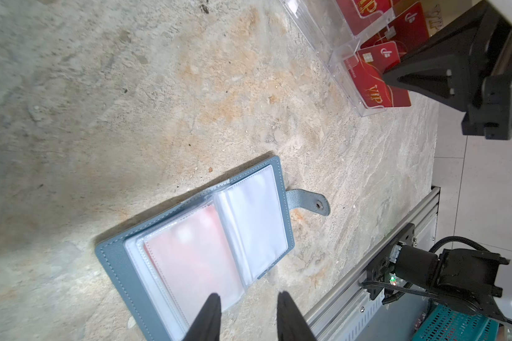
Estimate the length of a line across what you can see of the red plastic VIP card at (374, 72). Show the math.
True size ≈ 7.4 cm
Edges: (369, 47), (383, 106)
Apparent size = sqrt((383 - 369)^2 + (106 - 47)^2) = 61 px
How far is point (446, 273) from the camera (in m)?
0.339
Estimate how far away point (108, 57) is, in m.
0.122
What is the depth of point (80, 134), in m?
0.119
